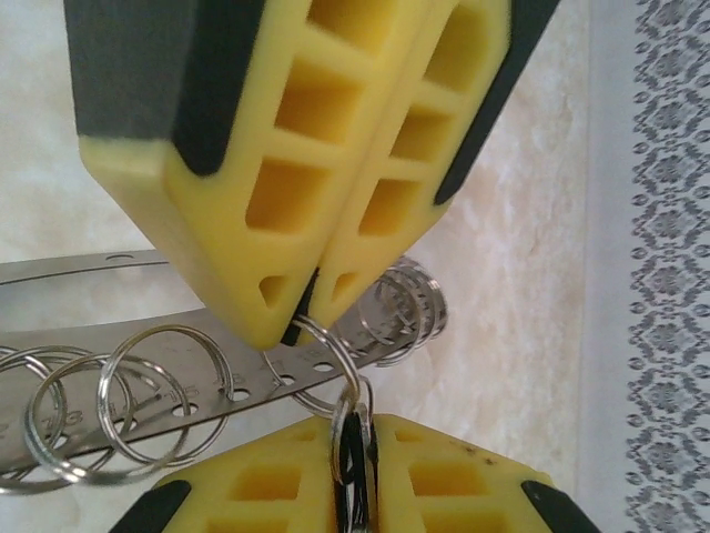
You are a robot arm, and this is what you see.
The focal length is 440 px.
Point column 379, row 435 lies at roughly 78 millimeters from the camera.
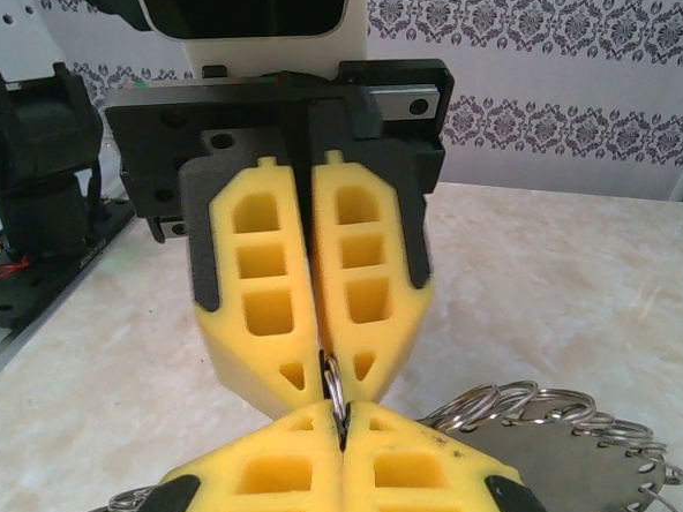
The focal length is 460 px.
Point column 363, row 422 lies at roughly 80 millimeters from the camera.
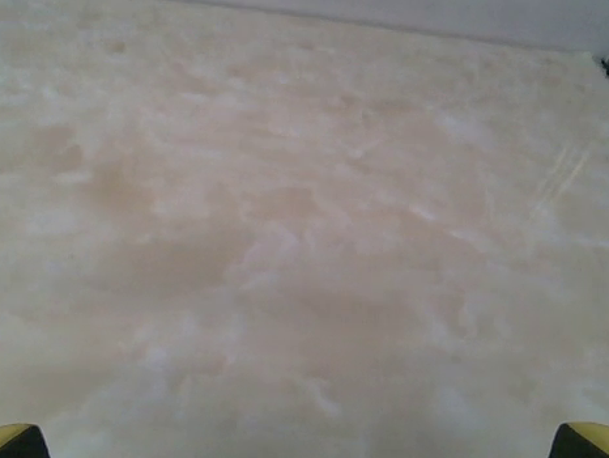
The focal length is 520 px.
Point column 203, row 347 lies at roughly 197 millimeters from the camera.
